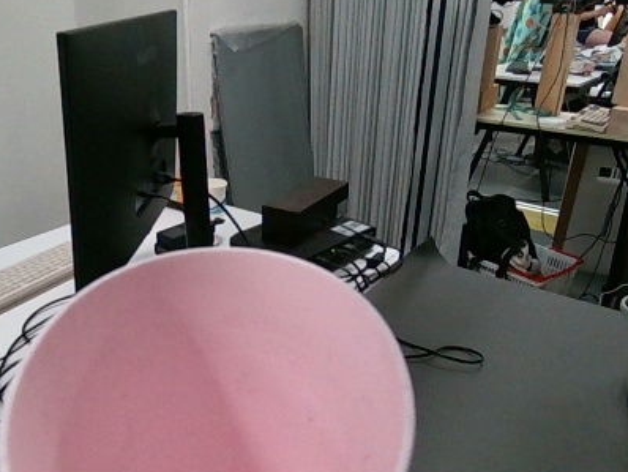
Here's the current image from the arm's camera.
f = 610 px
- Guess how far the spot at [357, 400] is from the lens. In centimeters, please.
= 13
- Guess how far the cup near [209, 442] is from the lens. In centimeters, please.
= 16
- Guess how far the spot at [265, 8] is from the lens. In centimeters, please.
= 235
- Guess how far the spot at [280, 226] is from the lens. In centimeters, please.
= 117
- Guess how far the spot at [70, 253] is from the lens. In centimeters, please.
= 117
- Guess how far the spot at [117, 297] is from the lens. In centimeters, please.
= 13
